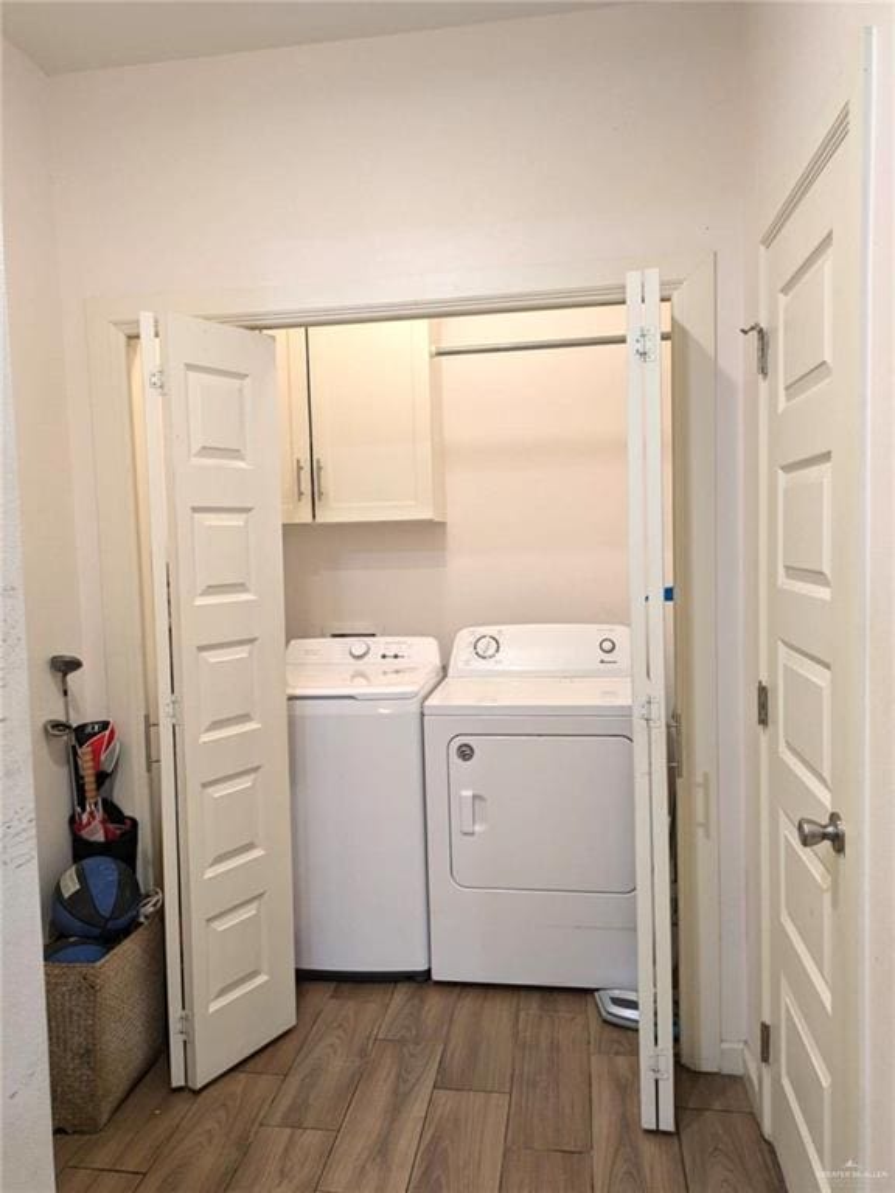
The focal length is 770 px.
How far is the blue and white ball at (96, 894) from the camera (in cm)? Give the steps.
Opposite edges: (52, 899), (141, 899)
Actual size ≈ 23.6 cm
Size in pixels = 141 − 52 = 89 px
Depth = focal length × actual size / size in pixels = 770 × 23.6 / 89 = 204.2 cm
